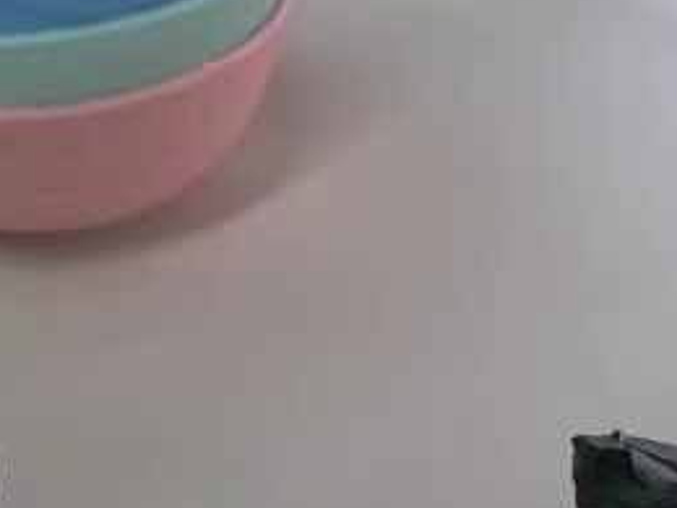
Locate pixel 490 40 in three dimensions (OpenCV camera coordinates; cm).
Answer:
(4.9, -7.0, 35.9)

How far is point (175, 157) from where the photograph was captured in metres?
0.25

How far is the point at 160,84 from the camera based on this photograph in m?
0.23

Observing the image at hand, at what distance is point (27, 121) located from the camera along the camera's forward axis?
0.22 metres

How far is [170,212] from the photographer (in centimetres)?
27.7

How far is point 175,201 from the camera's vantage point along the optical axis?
0.923 feet

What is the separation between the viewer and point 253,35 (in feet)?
0.82

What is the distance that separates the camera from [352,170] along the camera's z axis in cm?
29.7

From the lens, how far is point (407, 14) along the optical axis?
37.2 centimetres

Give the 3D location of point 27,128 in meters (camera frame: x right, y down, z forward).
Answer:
(-0.069, -0.028, 0.225)

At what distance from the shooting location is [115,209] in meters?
0.25

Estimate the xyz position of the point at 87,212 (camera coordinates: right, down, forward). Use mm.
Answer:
(-61, -10, 250)
